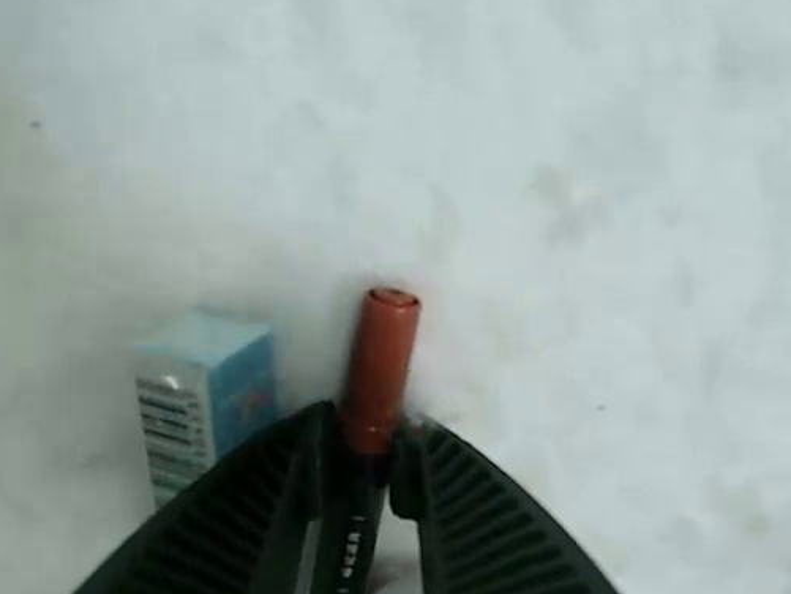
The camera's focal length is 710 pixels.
How long is the red-brown cap please? Report lengths in centimetres.
3.2
Could you tell me the width of the red-brown cap? Report lengths in centimetres.
1.1
please estimate depth for the red-brown cap
Report lengths in centimetres.
13.4
